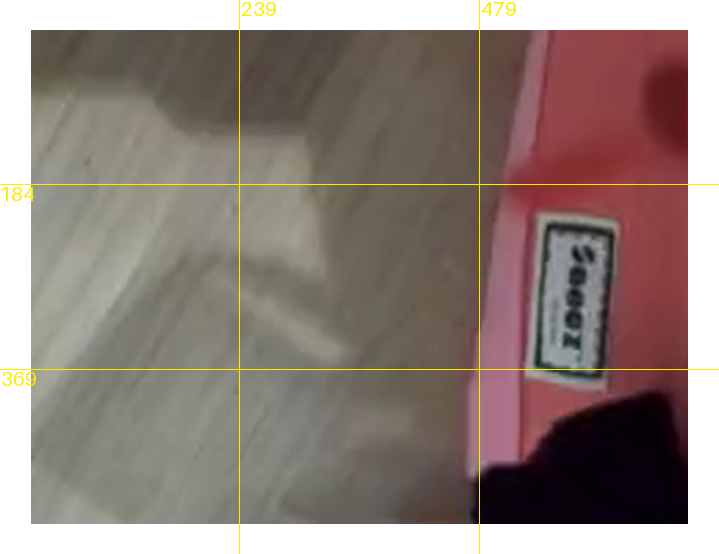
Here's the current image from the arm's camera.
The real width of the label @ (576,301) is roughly 17 millimeters.
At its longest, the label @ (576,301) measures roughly 34 millimeters.
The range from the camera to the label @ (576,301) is 197 millimeters.
